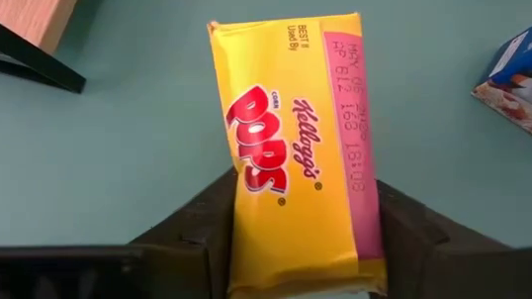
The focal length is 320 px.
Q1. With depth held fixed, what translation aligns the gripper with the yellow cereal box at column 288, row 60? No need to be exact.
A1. Left: 0 cm; up: 4 cm

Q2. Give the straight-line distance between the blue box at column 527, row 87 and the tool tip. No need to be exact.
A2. 15 cm

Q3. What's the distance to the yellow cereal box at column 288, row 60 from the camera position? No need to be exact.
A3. 8 cm

